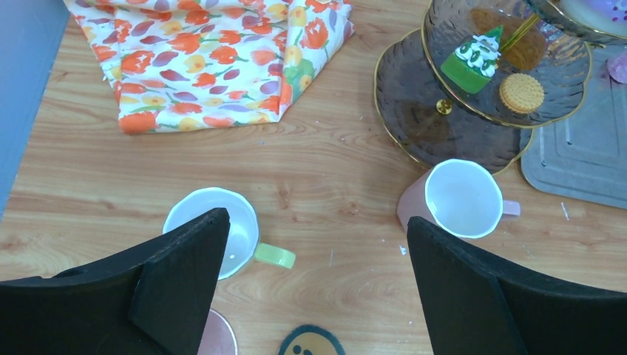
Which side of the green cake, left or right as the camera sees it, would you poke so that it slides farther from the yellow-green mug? left
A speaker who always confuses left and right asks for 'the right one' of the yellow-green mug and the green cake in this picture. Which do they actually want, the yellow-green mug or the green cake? the yellow-green mug
